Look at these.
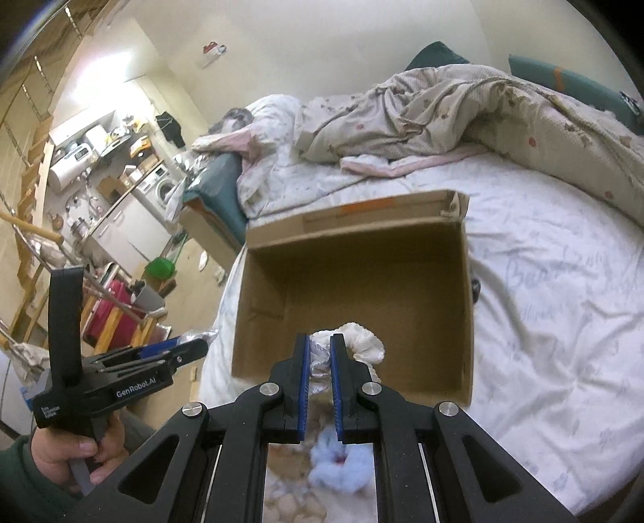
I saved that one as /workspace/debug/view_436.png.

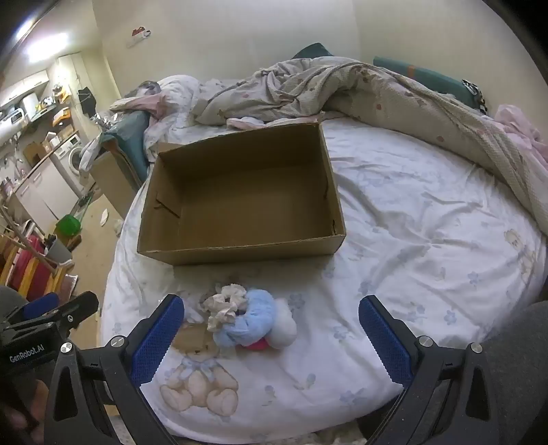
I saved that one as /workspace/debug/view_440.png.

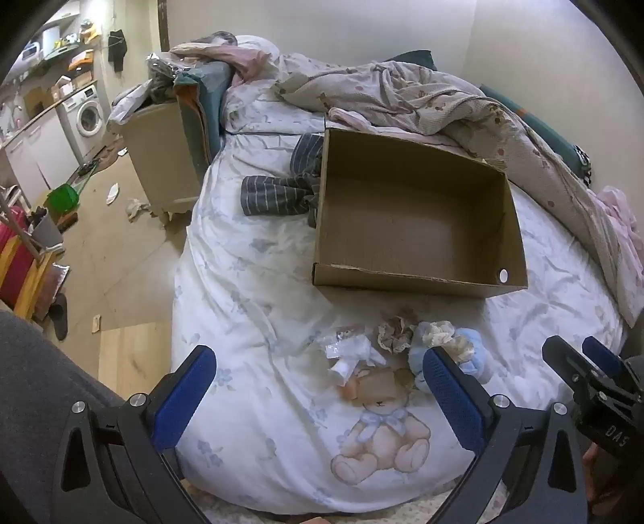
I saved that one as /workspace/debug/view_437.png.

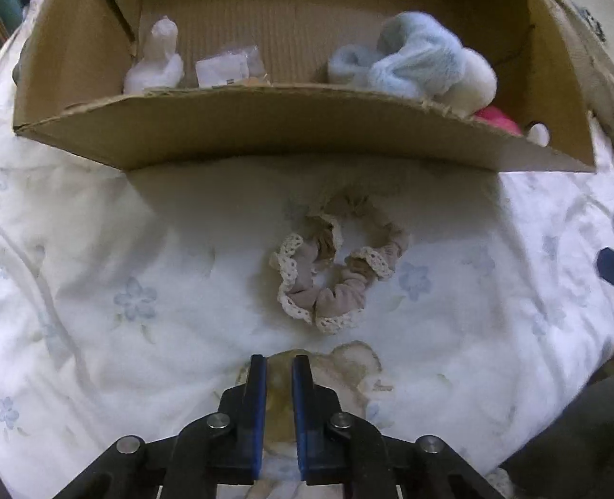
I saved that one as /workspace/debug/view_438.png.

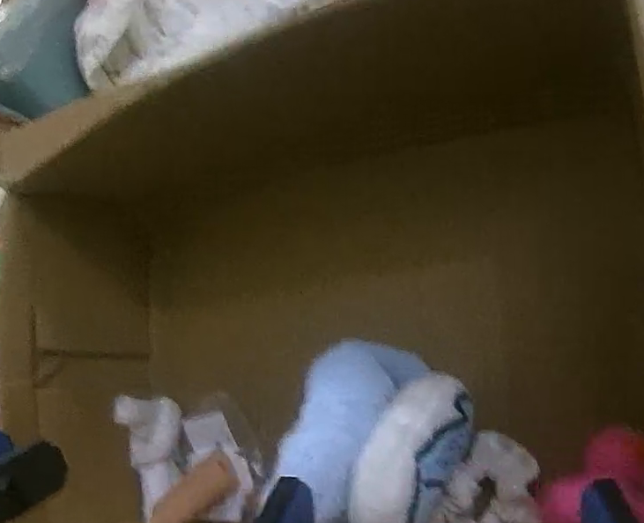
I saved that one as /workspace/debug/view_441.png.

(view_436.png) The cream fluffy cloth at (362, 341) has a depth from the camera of 14 centimetres.
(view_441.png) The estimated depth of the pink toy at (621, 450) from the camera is 15 centimetres.
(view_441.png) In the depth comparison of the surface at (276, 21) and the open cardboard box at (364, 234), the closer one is the surface at (276, 21).
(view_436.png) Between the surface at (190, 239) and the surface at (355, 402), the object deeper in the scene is the surface at (190, 239).
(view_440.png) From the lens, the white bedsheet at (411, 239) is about 29 centimetres away.
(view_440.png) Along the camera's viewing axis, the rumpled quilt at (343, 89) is 60 centimetres out.
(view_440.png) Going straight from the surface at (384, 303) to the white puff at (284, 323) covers 14 centimetres.
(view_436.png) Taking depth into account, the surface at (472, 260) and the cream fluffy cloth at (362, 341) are 30 centimetres apart.
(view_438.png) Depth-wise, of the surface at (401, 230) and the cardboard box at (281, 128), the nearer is the cardboard box at (281, 128).
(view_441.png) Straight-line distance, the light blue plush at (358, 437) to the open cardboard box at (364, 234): 11 centimetres.
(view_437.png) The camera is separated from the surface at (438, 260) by 35 centimetres.
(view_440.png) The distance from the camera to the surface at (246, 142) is 32 centimetres.
